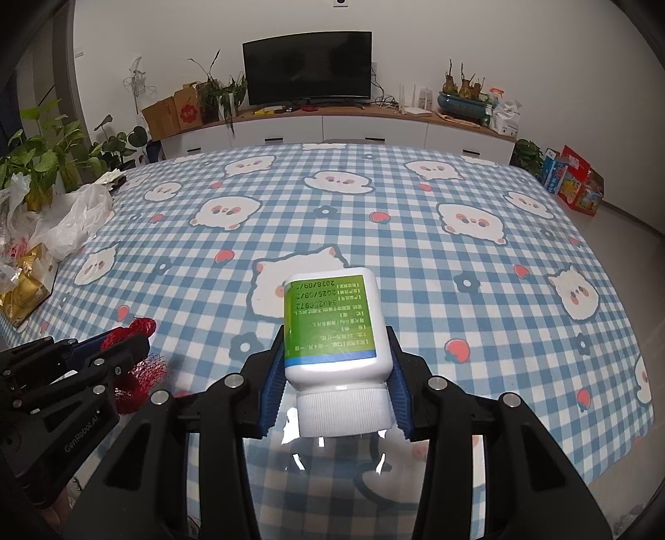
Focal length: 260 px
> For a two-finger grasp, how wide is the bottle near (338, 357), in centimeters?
3.8
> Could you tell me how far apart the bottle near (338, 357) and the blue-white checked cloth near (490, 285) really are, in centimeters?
21.9
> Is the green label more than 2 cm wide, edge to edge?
yes
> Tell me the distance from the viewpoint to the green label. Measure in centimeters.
9.5
